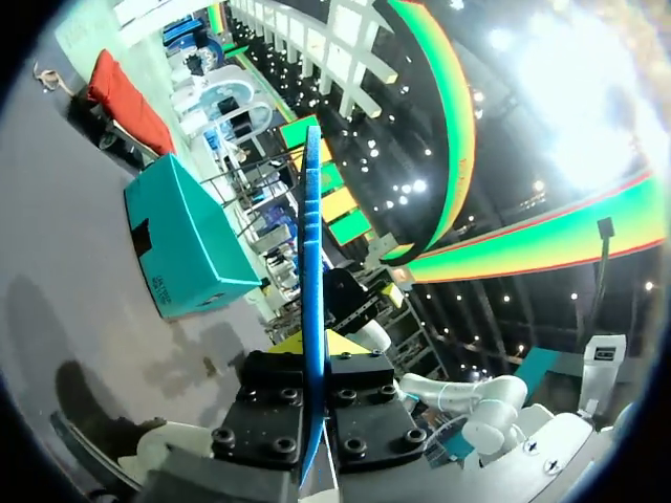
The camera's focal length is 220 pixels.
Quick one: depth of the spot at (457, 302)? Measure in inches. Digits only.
225.6

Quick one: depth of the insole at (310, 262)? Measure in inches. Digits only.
3.3

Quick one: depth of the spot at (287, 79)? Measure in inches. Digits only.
251.4

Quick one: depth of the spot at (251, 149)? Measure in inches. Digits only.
245.0

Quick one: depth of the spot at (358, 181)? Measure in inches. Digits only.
284.8

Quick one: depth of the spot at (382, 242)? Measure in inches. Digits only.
279.8

